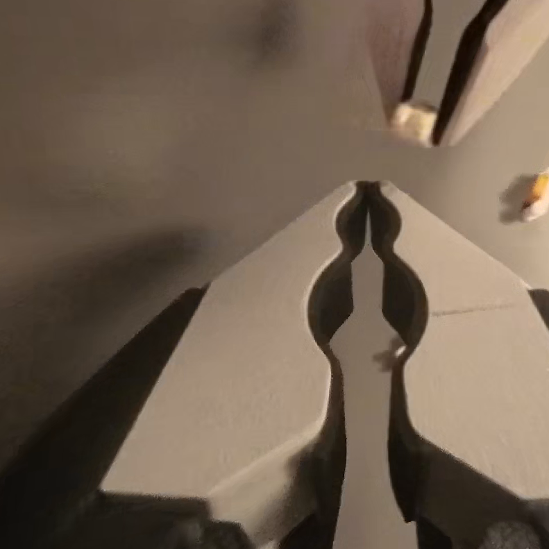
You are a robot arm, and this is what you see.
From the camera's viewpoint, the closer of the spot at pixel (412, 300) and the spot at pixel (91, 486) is the spot at pixel (91, 486).
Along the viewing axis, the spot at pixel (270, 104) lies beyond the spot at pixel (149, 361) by ten centimetres.
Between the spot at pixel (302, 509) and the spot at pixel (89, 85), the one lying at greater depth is the spot at pixel (89, 85).
